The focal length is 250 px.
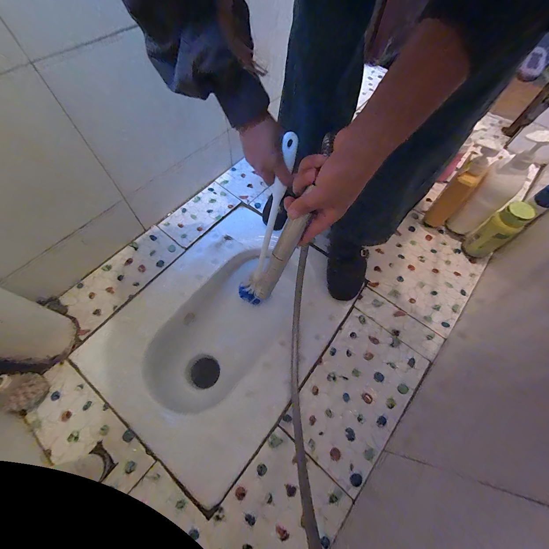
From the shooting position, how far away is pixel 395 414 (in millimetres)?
479

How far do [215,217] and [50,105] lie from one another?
381mm

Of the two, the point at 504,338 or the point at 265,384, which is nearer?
the point at 504,338

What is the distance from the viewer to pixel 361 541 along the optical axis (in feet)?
1.220

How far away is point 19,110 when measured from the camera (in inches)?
13.76

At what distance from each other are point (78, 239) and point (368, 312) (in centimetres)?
65.5

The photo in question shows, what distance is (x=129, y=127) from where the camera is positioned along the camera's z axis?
0.475 meters

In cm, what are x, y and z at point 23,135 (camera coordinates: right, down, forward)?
(-37.3, -20.7, 37.0)

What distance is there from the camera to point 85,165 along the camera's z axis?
0.460 metres

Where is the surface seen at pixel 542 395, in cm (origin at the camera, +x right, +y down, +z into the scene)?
(28.1, 12.6, 26.1)

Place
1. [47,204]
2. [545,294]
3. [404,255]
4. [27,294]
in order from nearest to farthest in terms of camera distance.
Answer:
[545,294] < [47,204] < [27,294] < [404,255]

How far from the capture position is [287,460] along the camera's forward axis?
44.5 cm

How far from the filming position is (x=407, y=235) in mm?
675

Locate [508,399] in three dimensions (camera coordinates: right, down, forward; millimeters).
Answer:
(279, 149, 296)

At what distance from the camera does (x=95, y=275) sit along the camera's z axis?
1.951 feet

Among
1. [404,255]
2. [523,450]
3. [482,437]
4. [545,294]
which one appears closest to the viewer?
[523,450]

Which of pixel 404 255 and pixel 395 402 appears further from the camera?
pixel 404 255

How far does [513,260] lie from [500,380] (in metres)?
0.329

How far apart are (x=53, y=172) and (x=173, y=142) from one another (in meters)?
0.240

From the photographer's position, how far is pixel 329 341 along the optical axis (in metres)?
0.551

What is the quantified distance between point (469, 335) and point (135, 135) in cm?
75.4

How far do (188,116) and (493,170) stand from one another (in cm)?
68.0

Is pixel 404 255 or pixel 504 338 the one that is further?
pixel 404 255
